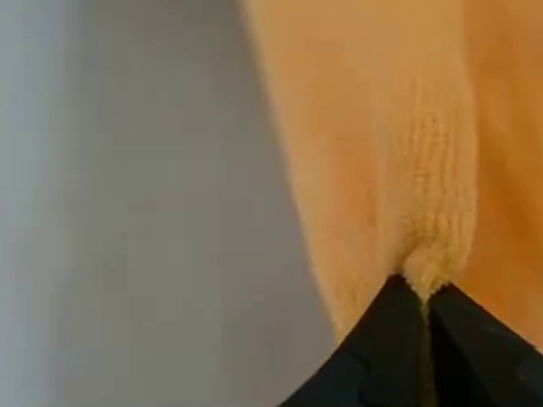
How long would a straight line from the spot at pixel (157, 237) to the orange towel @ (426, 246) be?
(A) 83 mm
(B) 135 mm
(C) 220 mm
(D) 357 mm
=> A
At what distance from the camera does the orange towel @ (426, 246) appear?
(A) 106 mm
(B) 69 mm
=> A
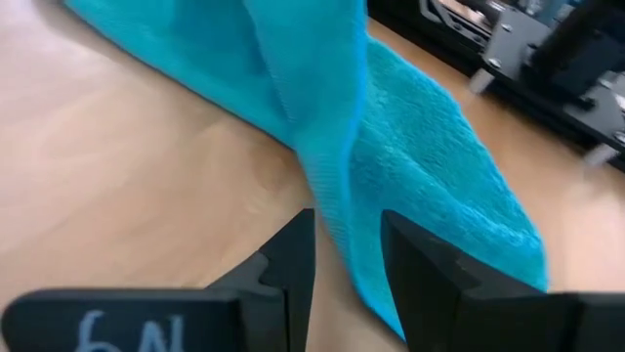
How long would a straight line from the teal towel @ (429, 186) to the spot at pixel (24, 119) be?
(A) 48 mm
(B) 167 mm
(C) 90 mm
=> B
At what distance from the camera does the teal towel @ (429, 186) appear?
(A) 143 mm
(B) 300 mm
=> A
